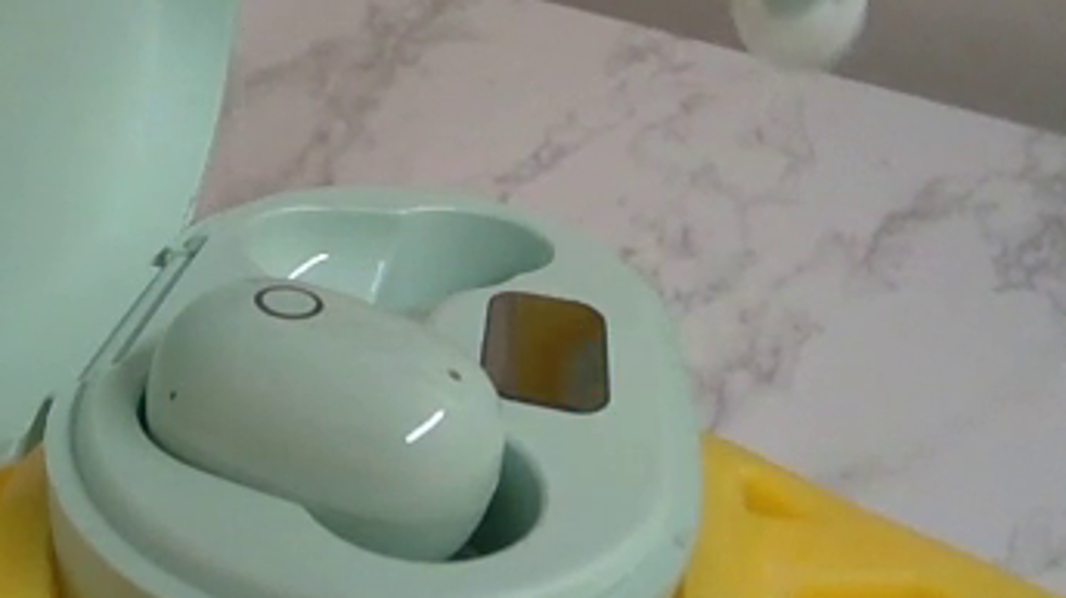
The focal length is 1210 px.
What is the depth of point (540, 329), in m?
0.086
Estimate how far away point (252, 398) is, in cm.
6.5
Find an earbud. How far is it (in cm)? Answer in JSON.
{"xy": [295, 391], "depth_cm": 6.5}
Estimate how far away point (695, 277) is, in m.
0.546
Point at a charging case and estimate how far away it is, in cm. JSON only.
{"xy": [13, 1], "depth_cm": 8.3}
